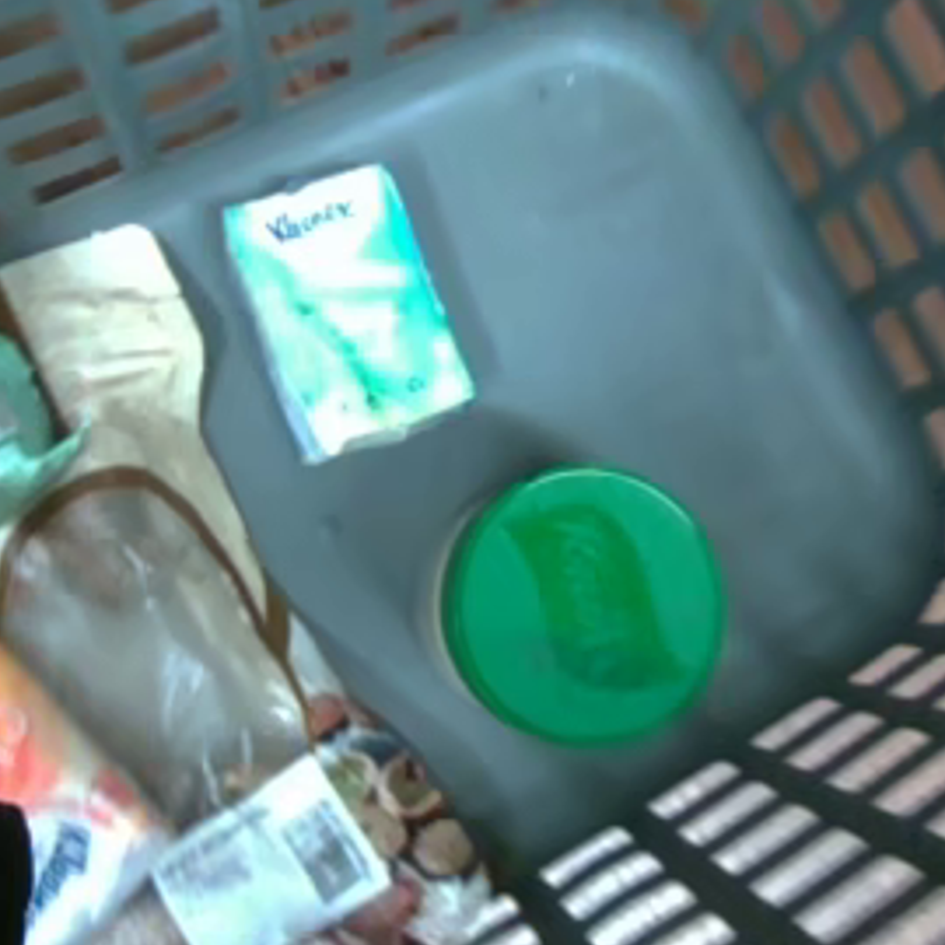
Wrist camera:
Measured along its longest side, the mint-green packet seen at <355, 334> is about 7.6 centimeters.
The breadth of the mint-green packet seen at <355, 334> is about 5.1 centimeters.
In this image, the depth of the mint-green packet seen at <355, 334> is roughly 32.1 centimeters.
